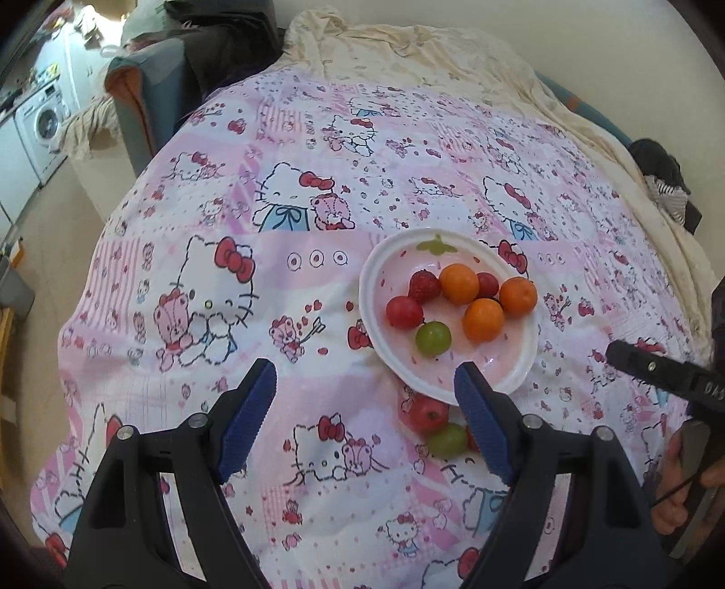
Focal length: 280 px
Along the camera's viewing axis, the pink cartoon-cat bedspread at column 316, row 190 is 313 mm out.
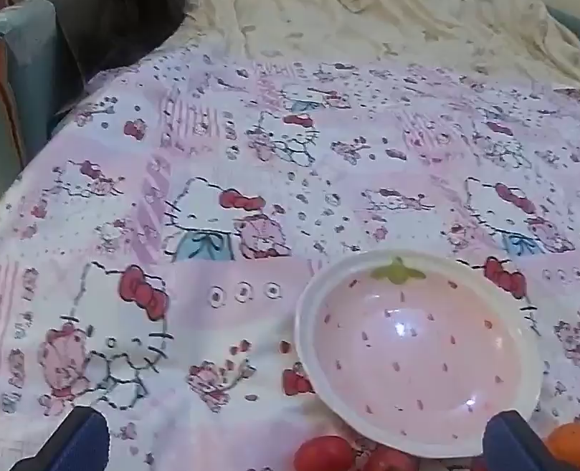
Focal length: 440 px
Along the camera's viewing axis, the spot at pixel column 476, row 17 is 1256 mm out.
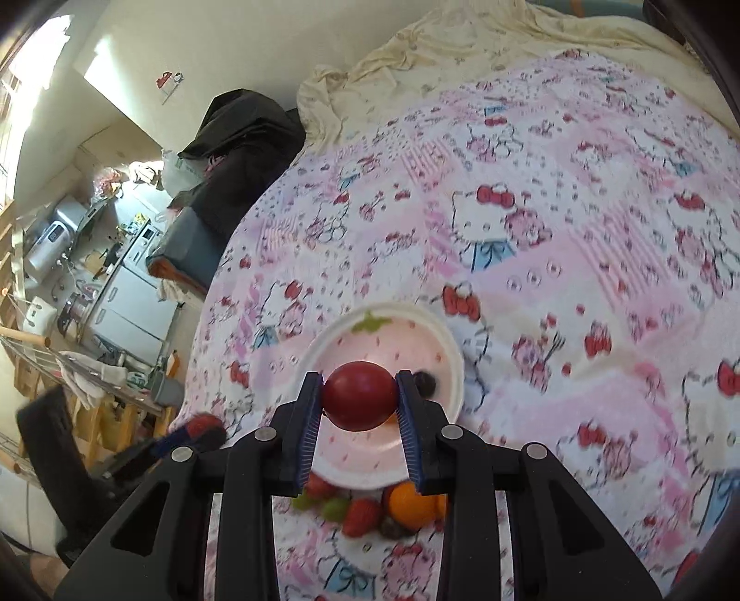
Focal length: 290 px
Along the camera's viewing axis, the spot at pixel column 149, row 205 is 2256 mm out.
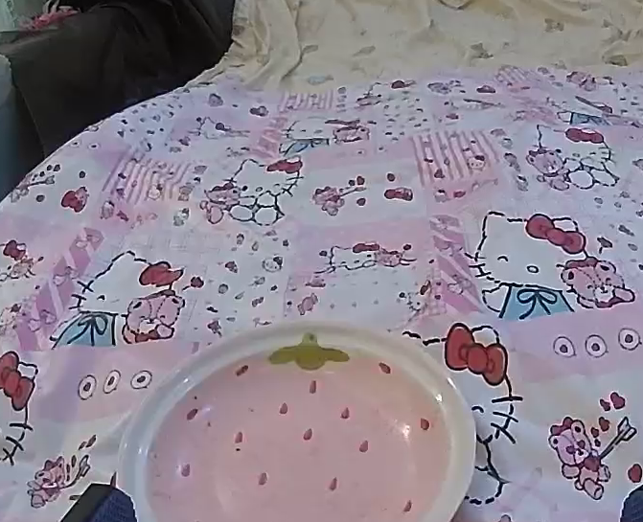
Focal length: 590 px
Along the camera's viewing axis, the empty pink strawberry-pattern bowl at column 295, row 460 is 326 mm out.
